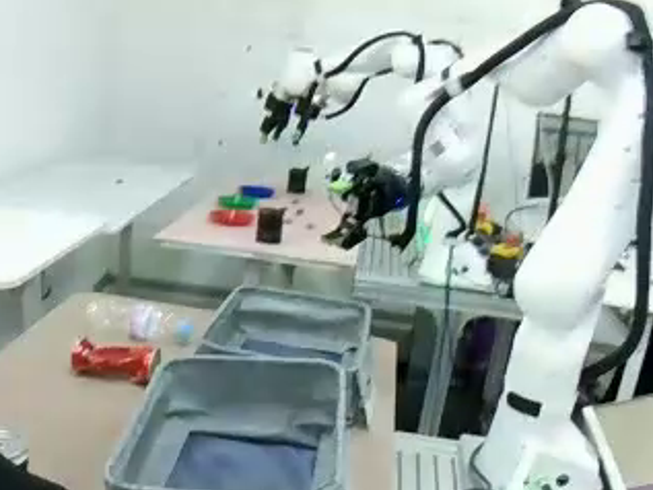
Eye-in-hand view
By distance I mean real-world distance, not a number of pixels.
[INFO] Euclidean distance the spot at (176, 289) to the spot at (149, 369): 297.4 cm
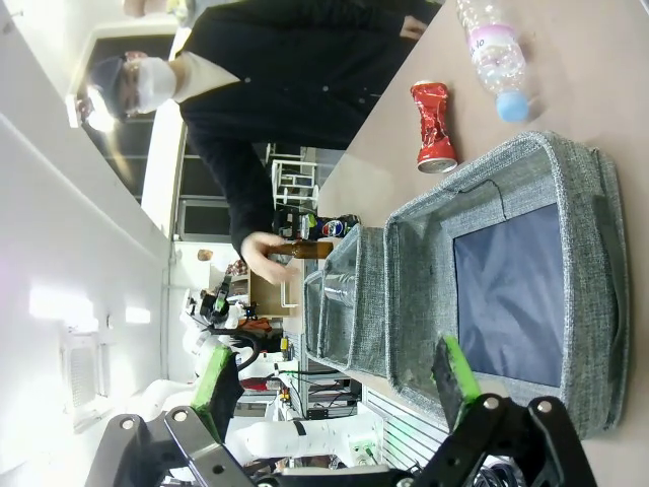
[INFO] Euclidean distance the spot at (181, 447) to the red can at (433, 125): 45.6 cm
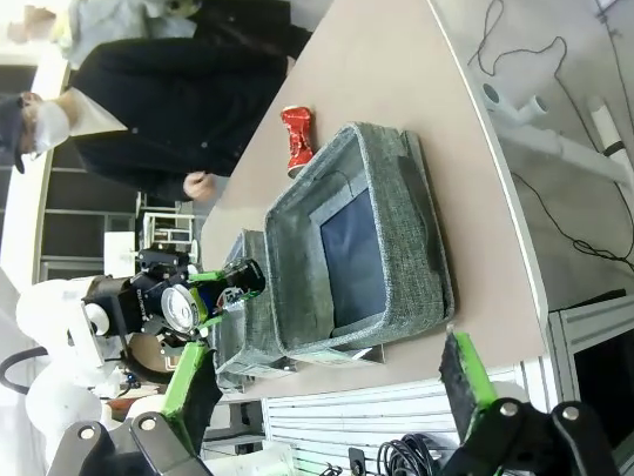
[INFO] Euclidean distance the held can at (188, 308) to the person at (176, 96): 76.3 cm
